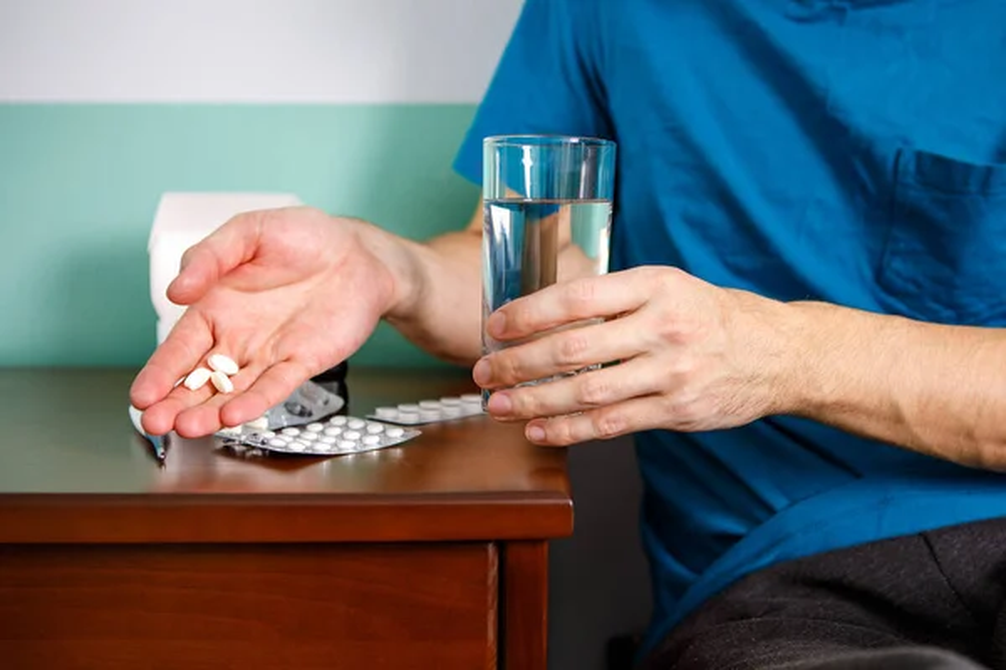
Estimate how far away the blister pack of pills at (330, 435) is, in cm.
89.4
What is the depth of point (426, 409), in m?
1.005
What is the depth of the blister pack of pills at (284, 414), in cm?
95.5
